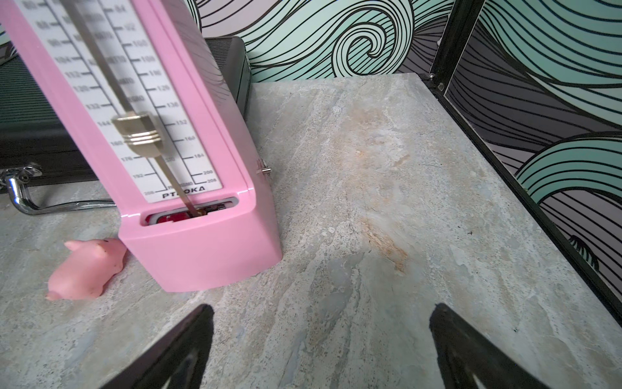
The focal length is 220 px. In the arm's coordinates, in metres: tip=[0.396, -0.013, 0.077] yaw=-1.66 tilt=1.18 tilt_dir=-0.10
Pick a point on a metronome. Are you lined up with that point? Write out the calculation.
Metronome: pixel (189, 242)
Spot straight below the gripper: (314, 348)
Gap right in the image ≈ -0.088 m
Gap up in the image ≈ 0.049 m
Image right, in the arm's axes = (cos(yaw), sin(yaw)) = (cos(-1.66), sin(-1.66)) = (-0.089, -0.996)
Image up, in the arm's axes = (-sin(yaw), cos(yaw)) = (0.996, -0.089)
Move = gap right * image right + gap up * image up = -0.088 * (-0.089, -0.996) + 0.049 * (0.996, -0.089) = (0.057, 0.083) m
New position = tip + move = (0.396, -0.013) + (0.057, 0.083) = (0.453, 0.070) m
Length of the move = sqrt(0.057^2 + 0.083^2) = 0.101 m
Lined up (within 0.02 m)? 0.101 >= 0.02, so no
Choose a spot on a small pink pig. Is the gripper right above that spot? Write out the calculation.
Small pink pig: pixel (84, 269)
Spot straight below the gripper: (314, 348)
Gap right in the image ≈ -0.173 m
Gap up in the image ≈ 0.041 m
Image right, in the arm's axes = (cos(yaw), sin(yaw)) = (cos(-1.66), sin(-1.66)) = (-0.089, -0.996)
Image up, in the arm's axes = (-sin(yaw), cos(yaw)) = (0.996, -0.089)
Move = gap right * image right + gap up * image up = -0.173 * (-0.089, -0.996) + 0.041 * (0.996, -0.089) = (0.056, 0.169) m
New position = tip + move = (0.396, -0.013) + (0.056, 0.169) = (0.452, 0.156) m
Length of the move = sqrt(0.056^2 + 0.169^2) = 0.178 m
Lined up (within 0.02 m)? 0.178 >= 0.02, so no
